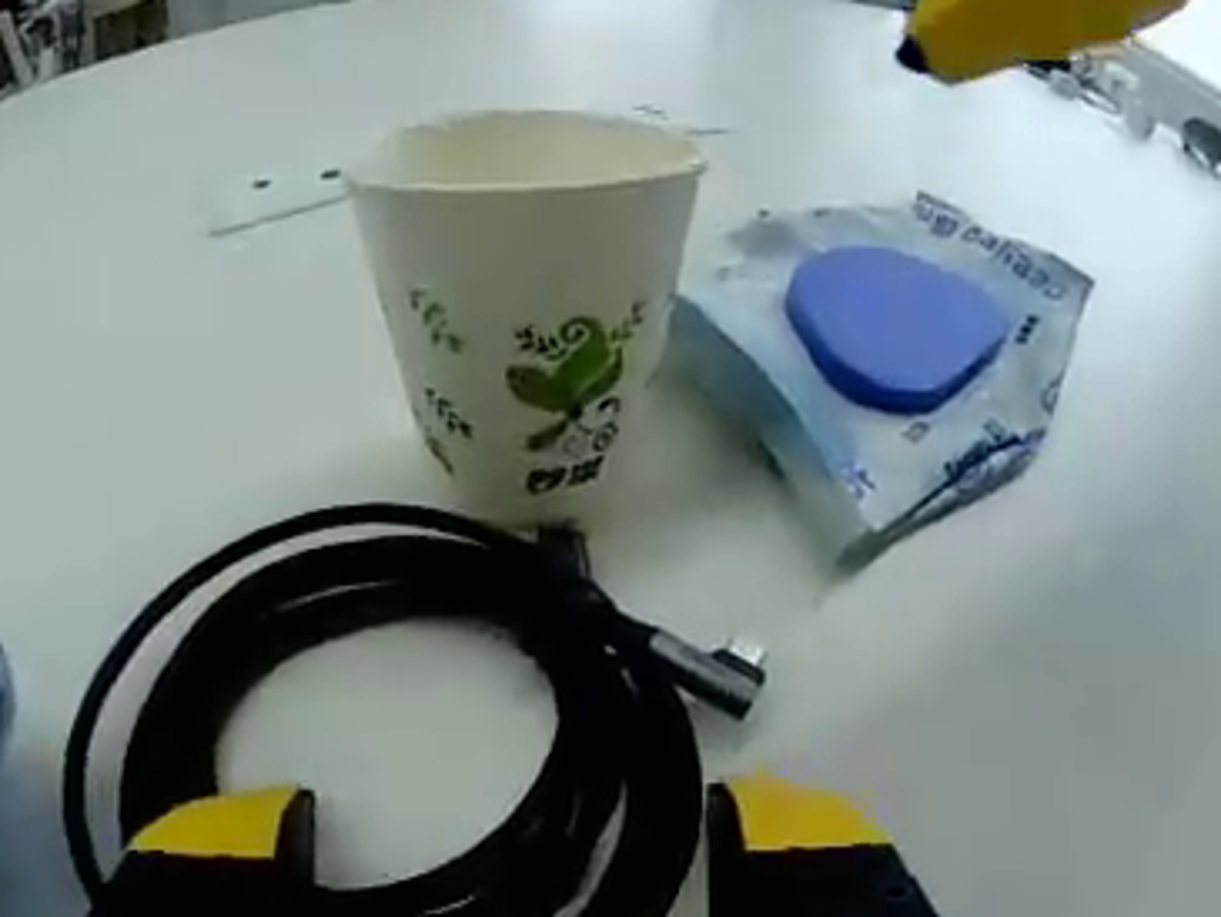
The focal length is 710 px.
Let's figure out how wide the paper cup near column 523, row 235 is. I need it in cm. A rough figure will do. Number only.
6
